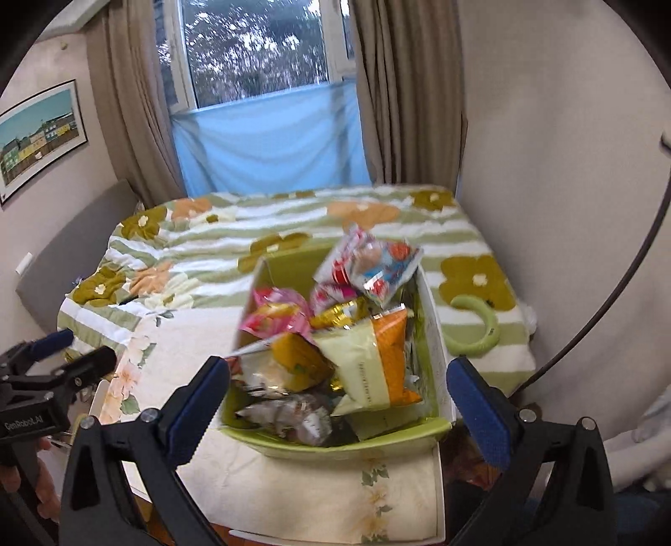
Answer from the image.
From this vantage point, how far off is point (415, 447)?
[A] 4.7 in
[B] 10.1 in
-> B
From this vantage point, how far off is point (348, 396)?
[A] 4.2 in
[B] 6.6 in
[C] 2.6 in
[D] 10.4 in
-> D
From this vantage point, how far off is point (540, 402)?
[A] 14.1 in
[B] 41.6 in
[C] 24.2 in
[D] 71.6 in
-> C
From this vantage point, how far off is point (235, 291)?
[A] 17.5 in
[B] 31.9 in
[C] 9.6 in
-> B
From this vantage point, how far off is point (470, 192)?
[A] 21.7 in
[B] 47.4 in
-> B
From this vantage point, how far off is point (346, 222)?
[A] 73.6 in
[B] 39.1 in
[C] 11.0 in
[D] 20.7 in
-> B
What's the camera depth reading for point (336, 379)?
[A] 7.6 in
[B] 4.9 in
[C] 11.8 in
-> C
